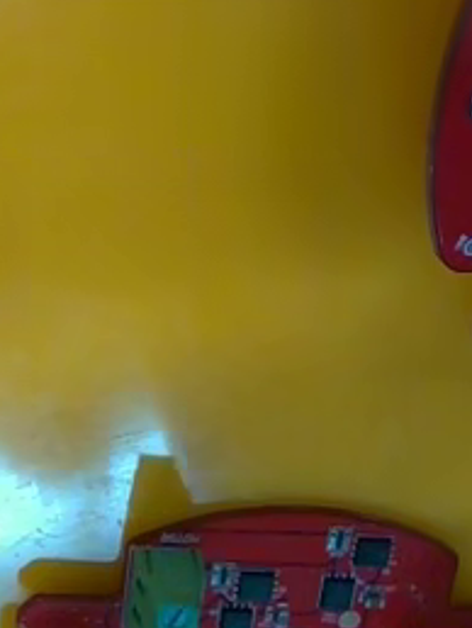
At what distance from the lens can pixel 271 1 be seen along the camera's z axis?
0.113 m

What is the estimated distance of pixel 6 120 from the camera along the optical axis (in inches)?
4.51

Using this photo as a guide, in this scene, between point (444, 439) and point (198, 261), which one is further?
point (444, 439)

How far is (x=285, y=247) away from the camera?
0.424 ft

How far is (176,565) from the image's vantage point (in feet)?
0.478

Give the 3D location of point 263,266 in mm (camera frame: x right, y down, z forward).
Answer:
(4, -6, 130)

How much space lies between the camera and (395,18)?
0.117m

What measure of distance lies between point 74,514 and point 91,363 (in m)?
0.027

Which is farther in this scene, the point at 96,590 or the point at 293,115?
the point at 96,590

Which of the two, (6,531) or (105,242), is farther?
(6,531)

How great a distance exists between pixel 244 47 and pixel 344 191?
0.024 meters

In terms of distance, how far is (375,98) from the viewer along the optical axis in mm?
121

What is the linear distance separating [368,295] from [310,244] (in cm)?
1.2

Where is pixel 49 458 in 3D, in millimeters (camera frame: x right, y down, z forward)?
(-28, 21, 140)

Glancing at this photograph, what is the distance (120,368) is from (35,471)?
0.070ft

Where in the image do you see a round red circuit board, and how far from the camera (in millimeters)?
[293,609], 158 millimeters

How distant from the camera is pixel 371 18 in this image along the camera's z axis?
0.381 feet

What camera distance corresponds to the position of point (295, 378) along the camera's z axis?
140 mm
